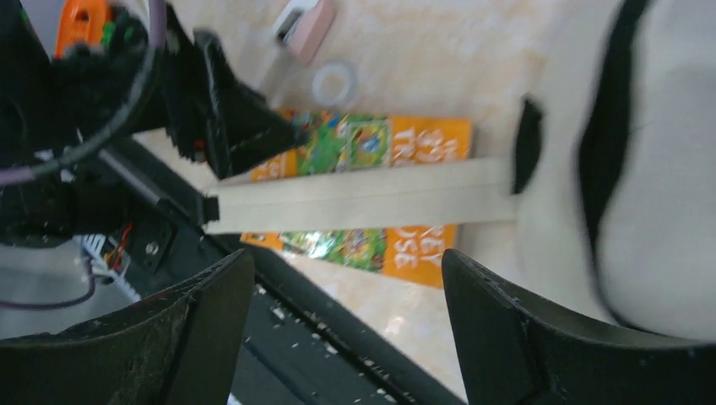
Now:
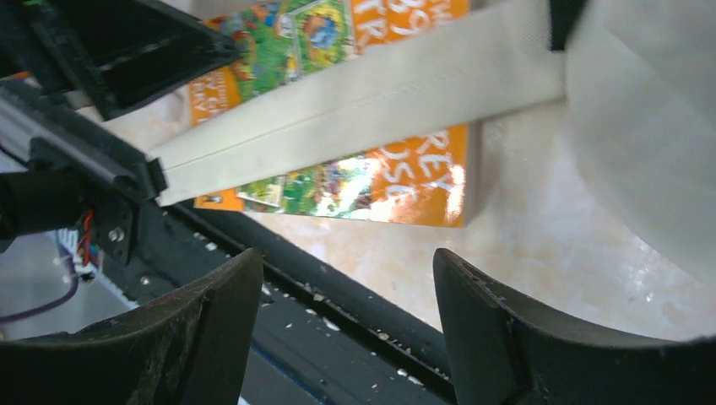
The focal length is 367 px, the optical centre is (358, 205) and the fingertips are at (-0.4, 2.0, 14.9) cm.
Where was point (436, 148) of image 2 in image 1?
[434, 235]
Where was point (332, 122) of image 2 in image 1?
[366, 204]
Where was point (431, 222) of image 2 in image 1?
[424, 282]
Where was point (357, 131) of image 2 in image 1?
[383, 213]
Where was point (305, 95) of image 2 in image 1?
[350, 183]
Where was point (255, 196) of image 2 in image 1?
[294, 241]
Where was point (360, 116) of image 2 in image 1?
[386, 205]
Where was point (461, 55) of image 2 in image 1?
[457, 183]
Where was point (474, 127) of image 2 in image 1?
[459, 227]
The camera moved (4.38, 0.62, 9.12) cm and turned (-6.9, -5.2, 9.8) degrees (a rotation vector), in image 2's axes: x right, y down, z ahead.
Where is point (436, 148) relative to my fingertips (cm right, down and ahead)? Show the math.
Same point in image 1: (434, 235)
Lens distortion: small
Without the rotation = (434, 235) rotated by (6.9, 5.2, -9.8) degrees = (470, 175)
Disparity in x = 470 − 436 = 34 px
Pixels from centre = 470 − 358 = 112 px
Depth = (focal length × move right − pixels from centre × move ahead) ÷ disparity = (367 × 4.38 − 112 × 9.12) ÷ 34 = (1607.46 − 1021.44) ÷ 34 = 586.02 ÷ 34 = 17.2 cm
Right of the camera = (x − centre x) × depth ÷ focal length = (436 − 358) × 17.2 ÷ 367 = 3.7 cm
Down from the camera = (y − centre y) × depth ÷ focal length = (148 − 205) × 17.2 ÷ 367 = -2.7 cm
From the fingertips = (right, down, depth) − fingertips = (3.7, -2.7, 17.2) − (-0.4, 2.0, 14.9) = (4.1, -4.7, 2.3) cm
Is that point where the fingertips would close? no
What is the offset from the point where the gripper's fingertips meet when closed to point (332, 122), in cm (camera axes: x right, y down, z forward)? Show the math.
Same point in image 1: (366, 204)
Lens distortion: small
Without the rotation = (366, 204) rotated by (6.9, 5.2, -9.8) degrees = (395, 155)
Disparity in x = 395 − 332 = 63 px
Pixels from centre = 395 − 358 = 37 px
Depth = (focal length × move right − pixels from centre × move ahead) ÷ disparity = (367 × 4.38 − 37 × 9.12) ÷ 63 = (1607.46 − 337.44) ÷ 63 = 1270.02 ÷ 63 = 20.2 cm
Right of the camera = (x − centre x) × depth ÷ focal length = (332 − 358) × 20.2 ÷ 367 = -1.4 cm
Down from the camera = (y − centre y) × depth ÷ focal length = (122 − 205) × 20.2 ÷ 367 = -4.6 cm
From the fingertips = (right, down, depth) − fingertips = (-1.4, -4.6, 20.2) − (-0.4, 2.0, 14.9) = (-1.0, -6.6, 5.3) cm
Is that point where the fingertips would close? no
